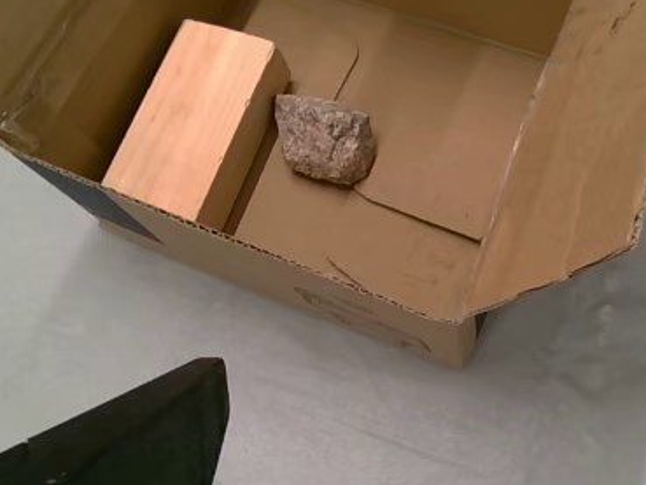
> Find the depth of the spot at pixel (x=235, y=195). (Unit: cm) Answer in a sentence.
Measured from the camera, the spot at pixel (x=235, y=195) is 40.7 cm away.
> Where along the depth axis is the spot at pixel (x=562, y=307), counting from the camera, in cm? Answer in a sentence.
From the lens, the spot at pixel (x=562, y=307) is about 35.2 cm away.
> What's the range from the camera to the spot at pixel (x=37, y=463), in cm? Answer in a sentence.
The distance between the lens and the spot at pixel (x=37, y=463) is 7.2 cm.
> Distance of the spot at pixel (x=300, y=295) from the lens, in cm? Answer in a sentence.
The spot at pixel (x=300, y=295) is at a depth of 33.8 cm.
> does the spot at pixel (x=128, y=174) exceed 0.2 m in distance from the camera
yes
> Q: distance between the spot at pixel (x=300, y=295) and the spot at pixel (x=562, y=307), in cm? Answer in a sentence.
Going straight from the spot at pixel (x=300, y=295) to the spot at pixel (x=562, y=307) covers 14.1 cm.
